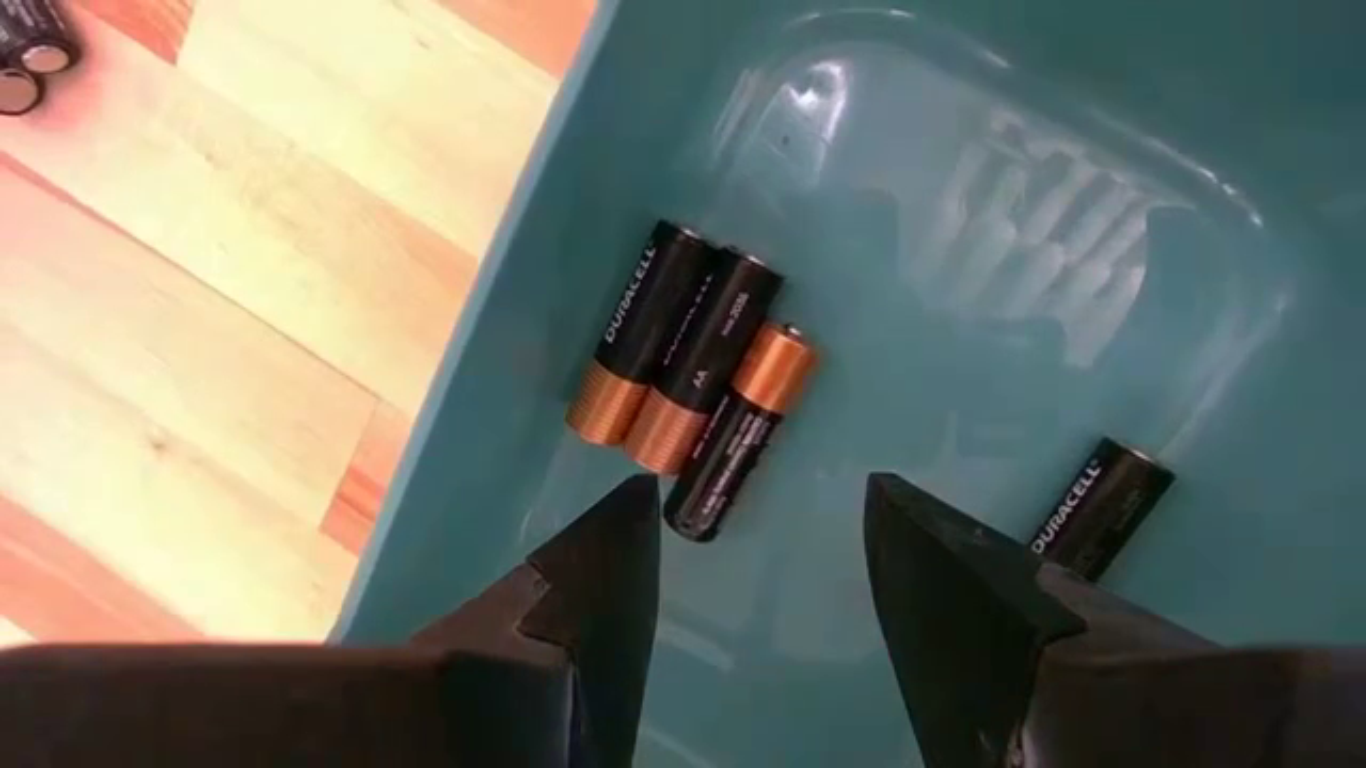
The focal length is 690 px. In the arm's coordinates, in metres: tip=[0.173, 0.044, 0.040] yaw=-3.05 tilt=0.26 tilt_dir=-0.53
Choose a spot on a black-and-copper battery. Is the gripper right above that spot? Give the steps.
Black-and-copper battery: pixel (1121, 481)
Going straight down, the gripper lands at: (783, 432)
Error right in the image ≈ 0.066 m
Error up in the image ≈ -0.003 m
Image right, in the arm's axes = (cos(yaw), sin(yaw)) = (cos(-3.05), sin(-3.05)) = (-0.996, -0.091)
Image up, in the arm's axes = (-sin(yaw), cos(yaw)) = (0.091, -0.996)
Move = error right × image right + error up × image up = 0.066 × (-0.996, -0.091) + (-0.003) × (0.091, -0.996) = (-0.066, -0.003) m
Target = tip + move = (0.173, 0.044) + (-0.066, -0.003) = (0.107, 0.041) m
Distance to move = √((-0.066)² + (-0.003)²) = 0.066 m
Lined up (within 0.02 m)? 0.066 ≥ 0.02, so no
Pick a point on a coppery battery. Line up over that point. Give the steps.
Coppery battery: pixel (722, 321)
Going straight down, the gripper lands at: (783, 432)
Error right in the image ≈ -0.013 m
Error up in the image ≈ 0.026 m
Image right, in the arm's axes = (cos(yaw), sin(yaw)) = (cos(-3.05), sin(-3.05)) = (-0.996, -0.091)
Image up, in the arm's axes = (-sin(yaw), cos(yaw)) = (0.091, -0.996)
Move = error right × image right + error up × image up = -0.013 × (-0.996, -0.091) + 0.026 × (0.091, -0.996) = (0.015, -0.025) m
Target = tip + move = (0.173, 0.044) + (0.015, -0.025) = (0.188, 0.019) m
Distance to move = √(0.015² + (-0.025)²) = 0.029 m
Already lined up (within 0.02 m)? 0.029 ≥ 0.02, so no
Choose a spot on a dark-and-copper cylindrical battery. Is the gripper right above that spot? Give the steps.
Dark-and-copper cylindrical battery: pixel (780, 361)
Going straight down, the gripper lands at: (783, 432)
Error right in the image ≈ 0.000 m
Error up in the image ≈ 0.018 m
Image right, in the arm's axes = (cos(yaw), sin(yaw)) = (cos(-3.05), sin(-3.05)) = (-0.996, -0.091)
Image up, in the arm's axes = (-sin(yaw), cos(yaw)) = (0.091, -0.996)
Move = error right × image right + error up × image up = 0.000 × (-0.996, -0.091) + 0.018 × (0.091, -0.996) = (0.002, -0.018) m
Target = tip + move = (0.173, 0.044) + (0.002, -0.018) = (0.175, 0.026) m
Distance to move = √(0.002² + (-0.018)²) = 0.018 m
Lined up (within 0.02 m)? 0.018 < 0.02, so yes
